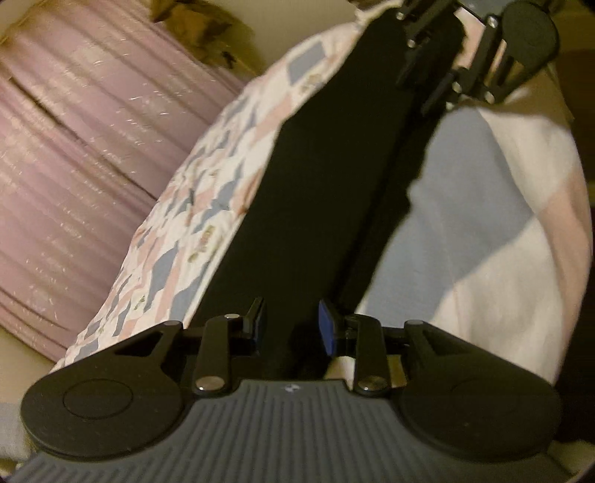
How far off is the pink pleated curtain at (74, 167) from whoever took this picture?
Approx. 1.399m.
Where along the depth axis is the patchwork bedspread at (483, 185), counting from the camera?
Approx. 0.146m.
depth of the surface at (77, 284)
Approx. 1.475m.
